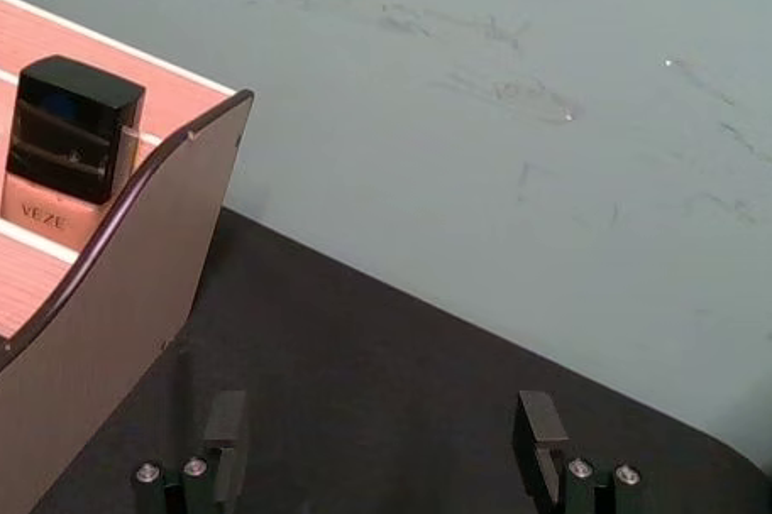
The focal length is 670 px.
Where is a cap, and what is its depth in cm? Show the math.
Position in the image: (75, 112)
Endpoints: (54, 190), (92, 67)
Size in the image = √((92 − 54)² + (190 − 67)²) = 129 px
Actual size ≈ 4.6 cm
Depth = focal length × actual size ÷ size in the image = 670 × 4.6 ÷ 129 = 23.9 cm
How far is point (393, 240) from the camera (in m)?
0.47
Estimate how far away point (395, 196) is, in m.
0.46
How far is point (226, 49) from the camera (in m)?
0.46
